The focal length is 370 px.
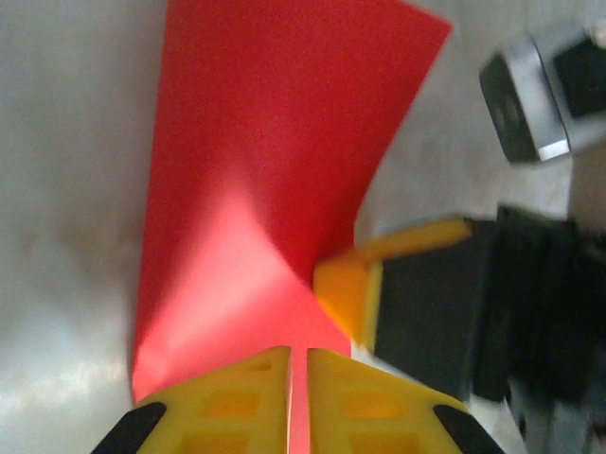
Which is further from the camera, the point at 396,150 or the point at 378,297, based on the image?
the point at 396,150

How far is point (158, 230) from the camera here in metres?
0.115

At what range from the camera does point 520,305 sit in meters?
0.121

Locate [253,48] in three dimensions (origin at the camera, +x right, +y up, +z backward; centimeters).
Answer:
(-1.4, 6.0, -12.3)

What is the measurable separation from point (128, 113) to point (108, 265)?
0.045 metres

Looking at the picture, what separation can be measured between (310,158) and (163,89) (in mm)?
59

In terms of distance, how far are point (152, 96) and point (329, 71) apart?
6.8cm

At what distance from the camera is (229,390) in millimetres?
71

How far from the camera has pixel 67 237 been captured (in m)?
0.102

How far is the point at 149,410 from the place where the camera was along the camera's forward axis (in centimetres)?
6.2

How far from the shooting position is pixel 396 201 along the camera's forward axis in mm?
180

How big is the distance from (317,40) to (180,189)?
0.075 meters

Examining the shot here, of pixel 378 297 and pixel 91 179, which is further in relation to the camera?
pixel 378 297

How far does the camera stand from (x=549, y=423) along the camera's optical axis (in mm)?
103

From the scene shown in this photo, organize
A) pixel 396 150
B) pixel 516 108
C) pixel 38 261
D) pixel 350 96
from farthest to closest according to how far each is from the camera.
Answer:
pixel 396 150 → pixel 350 96 → pixel 516 108 → pixel 38 261

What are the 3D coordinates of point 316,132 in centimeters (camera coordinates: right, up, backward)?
(0.8, 3.8, -14.4)

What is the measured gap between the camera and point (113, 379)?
115 mm

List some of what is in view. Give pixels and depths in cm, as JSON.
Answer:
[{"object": "red paper", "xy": [276, 142], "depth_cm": 13.5}]
